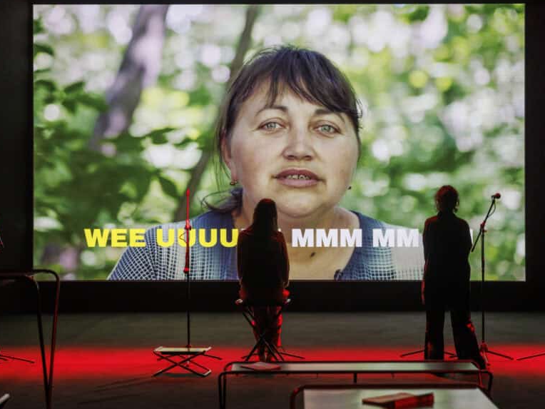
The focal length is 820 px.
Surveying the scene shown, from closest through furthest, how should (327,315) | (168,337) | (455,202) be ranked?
(455,202)
(168,337)
(327,315)

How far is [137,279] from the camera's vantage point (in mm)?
10640

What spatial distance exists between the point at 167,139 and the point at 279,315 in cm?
432

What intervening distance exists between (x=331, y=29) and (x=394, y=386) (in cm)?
757

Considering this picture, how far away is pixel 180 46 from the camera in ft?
34.9

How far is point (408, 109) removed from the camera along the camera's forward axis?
10.5 m

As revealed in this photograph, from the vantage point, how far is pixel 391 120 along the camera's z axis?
1053cm

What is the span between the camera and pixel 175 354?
664cm

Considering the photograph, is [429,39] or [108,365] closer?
[108,365]

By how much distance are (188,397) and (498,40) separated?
697cm

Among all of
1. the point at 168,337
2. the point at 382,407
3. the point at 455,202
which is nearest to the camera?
the point at 382,407

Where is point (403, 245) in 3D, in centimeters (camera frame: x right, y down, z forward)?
(168, 52, 1046)

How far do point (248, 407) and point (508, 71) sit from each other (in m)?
6.85

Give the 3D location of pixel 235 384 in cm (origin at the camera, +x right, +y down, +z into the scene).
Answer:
(-28, 135, 615)

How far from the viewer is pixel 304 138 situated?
10306 mm

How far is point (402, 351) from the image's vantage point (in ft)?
25.0

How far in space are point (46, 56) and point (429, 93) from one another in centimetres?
499

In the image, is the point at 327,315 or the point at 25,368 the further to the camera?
the point at 327,315

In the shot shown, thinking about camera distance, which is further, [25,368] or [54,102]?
[54,102]

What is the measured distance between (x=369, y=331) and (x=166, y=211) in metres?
3.19

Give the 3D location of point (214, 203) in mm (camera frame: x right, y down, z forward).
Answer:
(-749, -19, 10528)

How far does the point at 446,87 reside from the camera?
10543 mm

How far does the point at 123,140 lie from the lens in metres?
10.6
